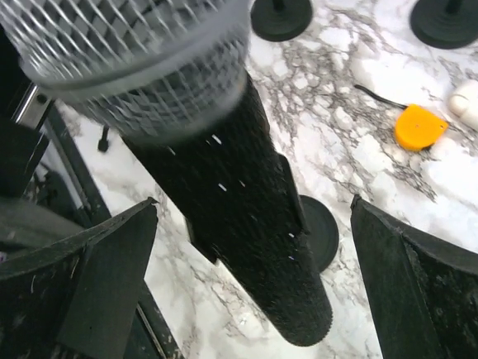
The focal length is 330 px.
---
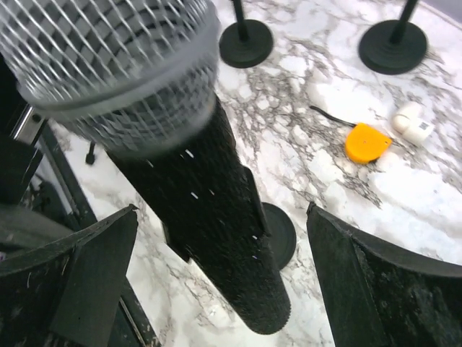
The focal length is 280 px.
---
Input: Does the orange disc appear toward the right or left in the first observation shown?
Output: right
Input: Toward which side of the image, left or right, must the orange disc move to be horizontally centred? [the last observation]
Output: left
